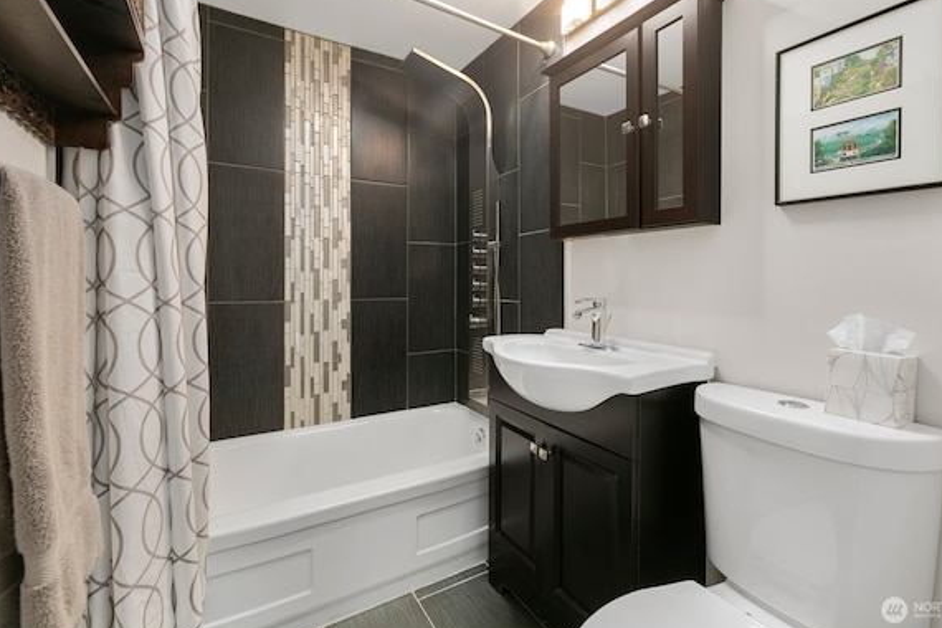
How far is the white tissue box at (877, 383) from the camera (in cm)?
85.0
